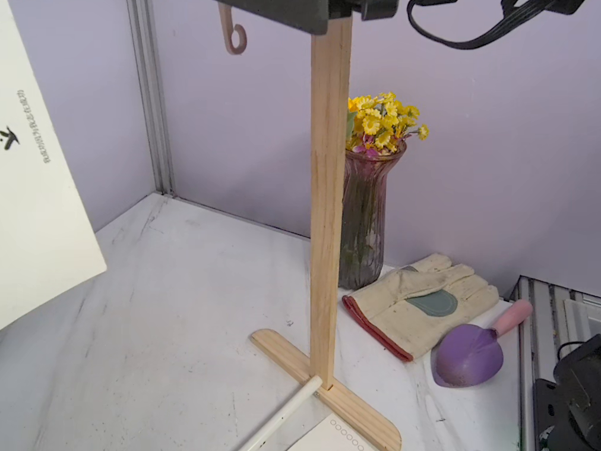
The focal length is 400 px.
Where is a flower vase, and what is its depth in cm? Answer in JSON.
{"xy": [364, 183], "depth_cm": 56.0}
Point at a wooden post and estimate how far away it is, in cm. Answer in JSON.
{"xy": [332, 57], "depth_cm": 27.7}
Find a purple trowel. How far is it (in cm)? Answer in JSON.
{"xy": [467, 354], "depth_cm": 51.9}
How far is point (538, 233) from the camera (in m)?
0.634
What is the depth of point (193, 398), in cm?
48.3
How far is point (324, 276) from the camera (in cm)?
39.0
